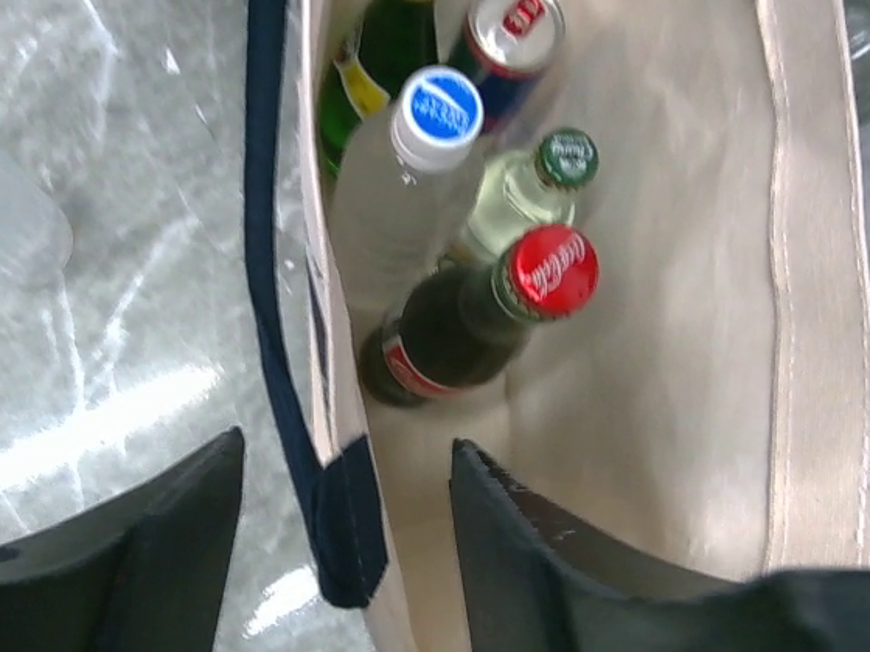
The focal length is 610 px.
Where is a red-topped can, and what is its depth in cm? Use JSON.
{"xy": [508, 42], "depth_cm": 30.4}
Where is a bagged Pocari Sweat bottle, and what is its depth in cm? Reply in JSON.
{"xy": [412, 169], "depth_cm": 23.1}
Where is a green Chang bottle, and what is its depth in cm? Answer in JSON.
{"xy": [392, 42], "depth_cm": 28.4}
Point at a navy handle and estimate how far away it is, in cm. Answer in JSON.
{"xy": [336, 495], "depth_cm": 15.6}
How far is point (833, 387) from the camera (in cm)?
18.7
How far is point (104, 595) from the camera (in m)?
0.074
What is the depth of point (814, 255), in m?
0.193
